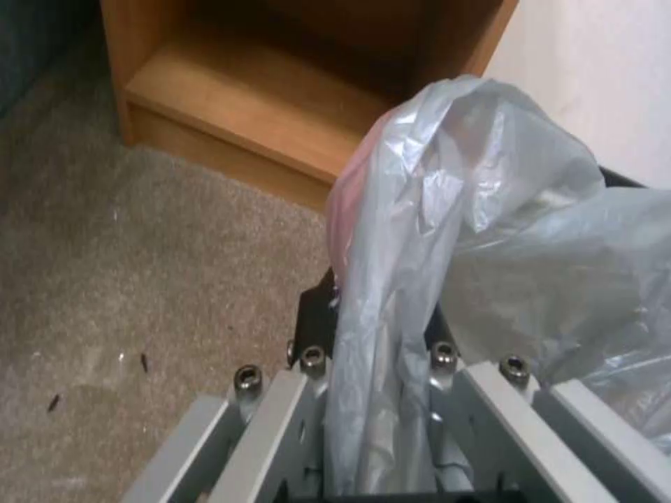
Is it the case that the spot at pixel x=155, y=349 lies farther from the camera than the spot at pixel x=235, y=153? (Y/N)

N.

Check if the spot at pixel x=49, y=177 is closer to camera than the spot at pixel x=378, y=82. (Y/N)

Y.

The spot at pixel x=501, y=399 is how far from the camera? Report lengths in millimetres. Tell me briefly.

I'd say 79 mm.

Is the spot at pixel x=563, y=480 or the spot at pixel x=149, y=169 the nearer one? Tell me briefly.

Should be the spot at pixel x=563, y=480.

